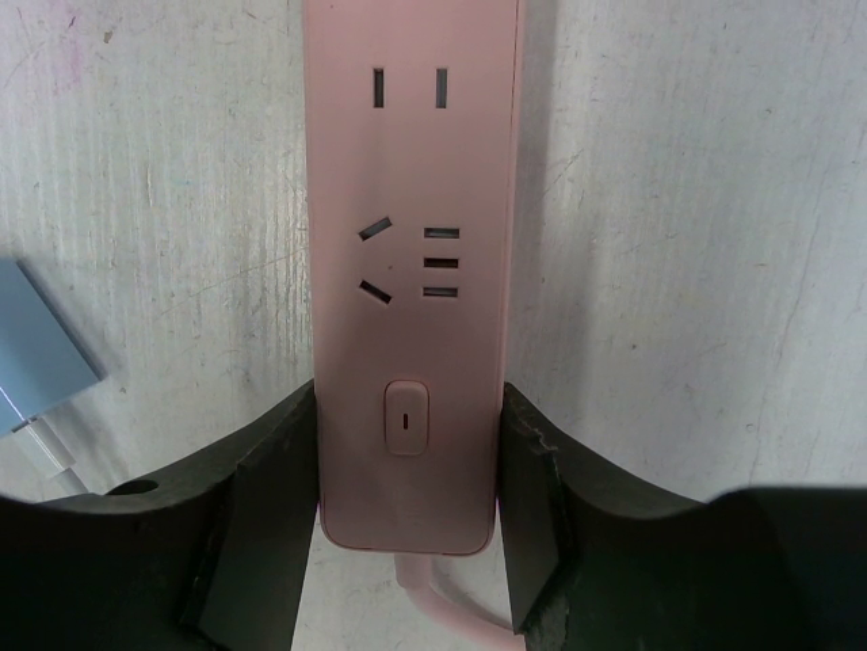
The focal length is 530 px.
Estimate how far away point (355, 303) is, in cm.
11.6
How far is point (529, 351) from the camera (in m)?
0.15
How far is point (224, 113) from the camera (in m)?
0.14
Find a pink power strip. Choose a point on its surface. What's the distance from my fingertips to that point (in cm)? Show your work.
Where the fingertips would meet: at (411, 393), depth ≈ 14.9 cm
Pink power strip: at (413, 77), depth ≈ 10.4 cm
Ahead = object depth - fingertip depth = 10.4 - 14.9 = -4.5 cm
Right of the fingertips ≈ 0.2 cm
Down from the fingertips ≈ -6.7 cm
Distance = √(ahead² + right² + down²) = √((-4.5)² + 0.2² + (-6.7)²) = 8.1 cm
